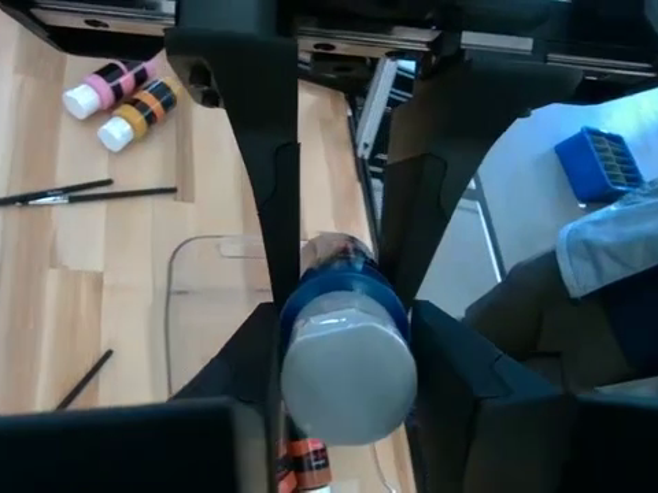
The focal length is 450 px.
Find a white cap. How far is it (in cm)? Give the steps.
Pixel: (82, 102)
Edge pixels: (66, 109), (97, 93)
Size in pixels = sqrt((97 - 66)^2 + (109 - 93)^2) = 35 px
Real size: about 3.2 cm
Distance from the camera = focal length * real size / size in pixels = 450 * 3.2 / 35 = 41.1 cm
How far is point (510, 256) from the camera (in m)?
2.15
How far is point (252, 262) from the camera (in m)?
0.47
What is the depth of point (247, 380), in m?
0.07
